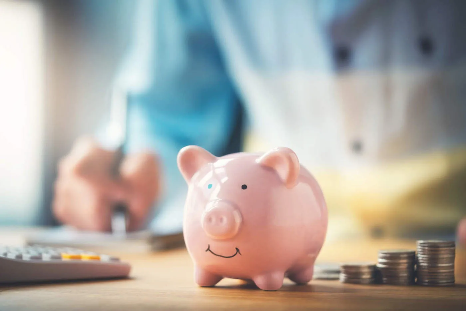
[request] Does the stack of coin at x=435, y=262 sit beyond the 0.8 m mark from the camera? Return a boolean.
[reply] False
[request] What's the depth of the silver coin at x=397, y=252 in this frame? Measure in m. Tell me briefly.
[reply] 0.531 m from the camera.
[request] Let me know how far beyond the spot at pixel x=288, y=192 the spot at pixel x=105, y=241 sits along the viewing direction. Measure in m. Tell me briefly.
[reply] 0.286 m.
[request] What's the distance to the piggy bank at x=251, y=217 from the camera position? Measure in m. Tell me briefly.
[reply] About 0.493 m.
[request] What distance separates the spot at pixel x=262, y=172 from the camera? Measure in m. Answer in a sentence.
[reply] Its depth is about 0.506 m.
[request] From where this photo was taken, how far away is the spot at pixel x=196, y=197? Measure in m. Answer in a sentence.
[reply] The depth is 0.517 m.
